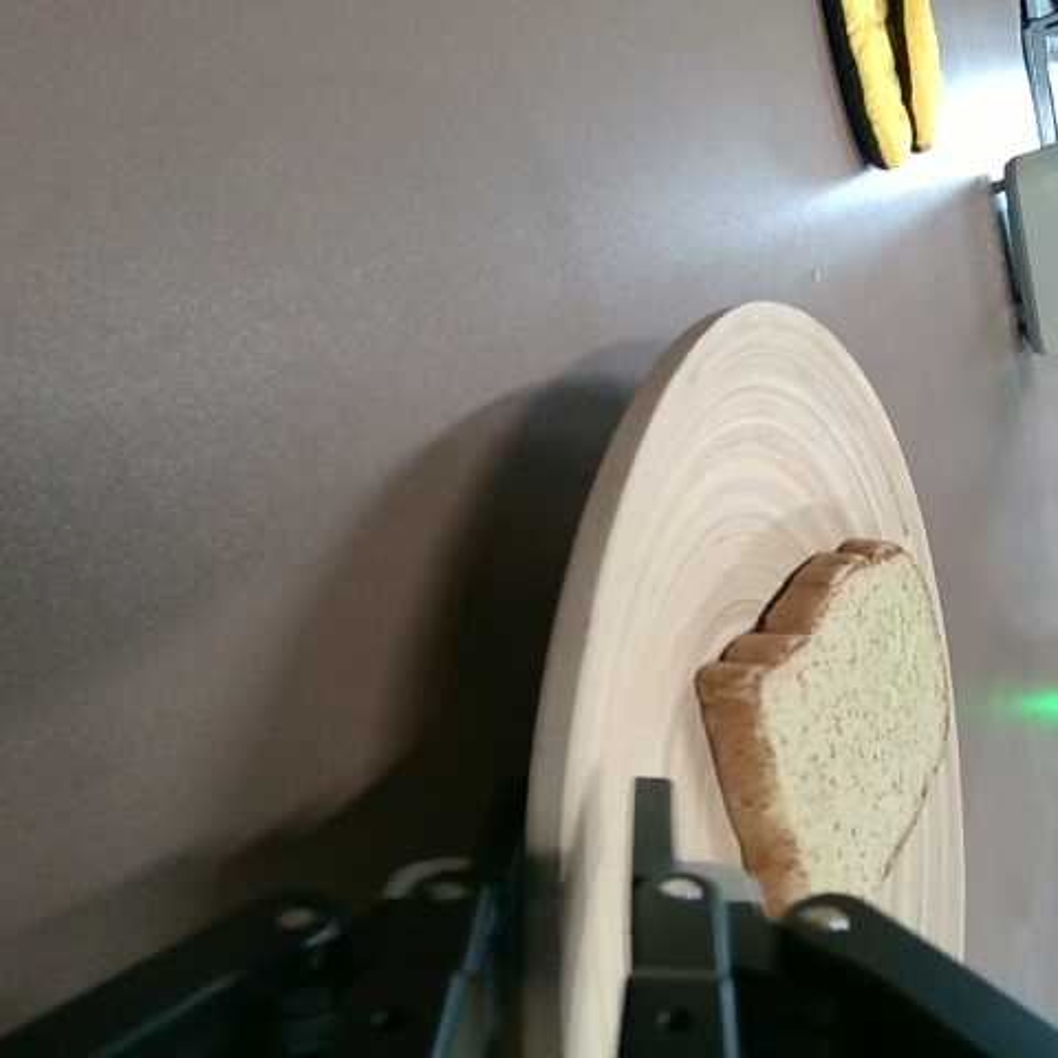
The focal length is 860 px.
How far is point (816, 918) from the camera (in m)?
0.111
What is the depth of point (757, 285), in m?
0.365
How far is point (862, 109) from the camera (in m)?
0.502
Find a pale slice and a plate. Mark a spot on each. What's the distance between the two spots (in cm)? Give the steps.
Pale slice: at (827, 704), depth ≈ 26.7 cm
Plate: at (754, 452), depth ≈ 25.2 cm
Offset in the image plane ≈ 8.1 cm
Depth offset = 26.7 - 25.2 = 1.5 cm
Straight-line distance = sqrt(offset in the image plane^2 + depth offset^2) = sqrt(8.1^2 + 1.5^2) = 8.2 cm
